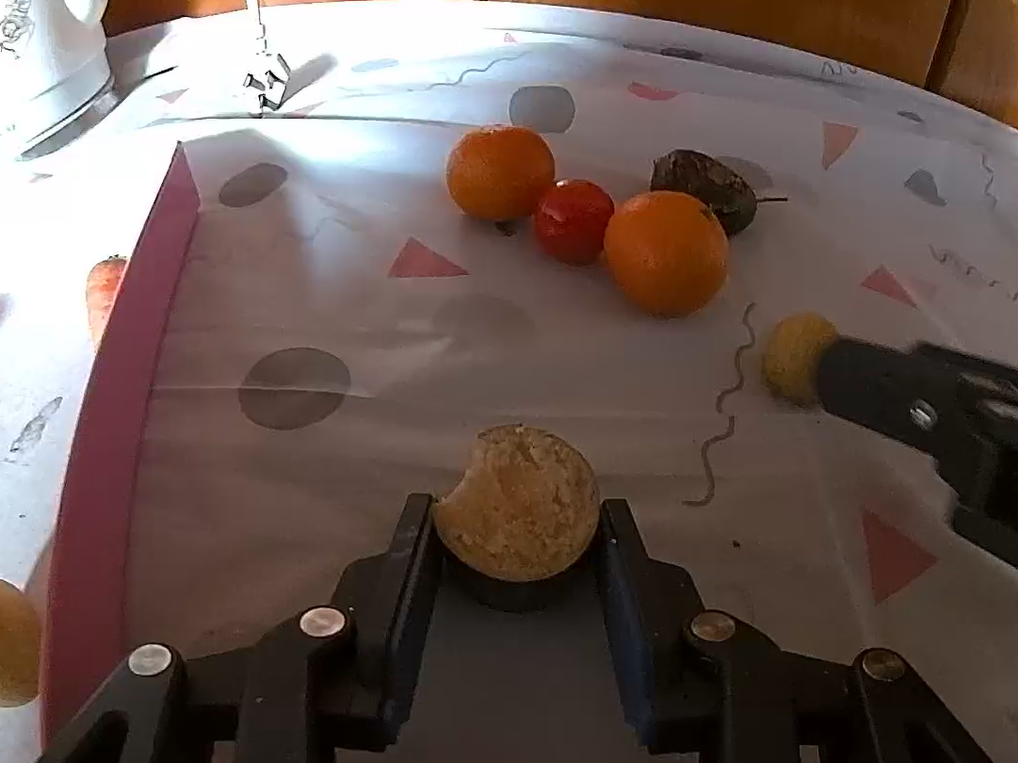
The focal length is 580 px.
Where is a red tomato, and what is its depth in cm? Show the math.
Pixel: (573, 213)
Edge pixels: (559, 260), (583, 180)
Apparent span = sqrt((583 - 559)**2 + (260 - 180)**2) = 84 px
Real span ~ 2.8 cm
Distance = focal length * real span / apparent span = 580 * 2.8 / 84 = 19.3 cm
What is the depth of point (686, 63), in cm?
33.2
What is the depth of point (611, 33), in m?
0.353
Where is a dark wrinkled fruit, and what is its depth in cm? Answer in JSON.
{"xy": [699, 174], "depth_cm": 20.9}
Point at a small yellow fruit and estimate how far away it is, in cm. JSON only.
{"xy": [799, 340], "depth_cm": 15.3}
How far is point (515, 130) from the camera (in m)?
0.194
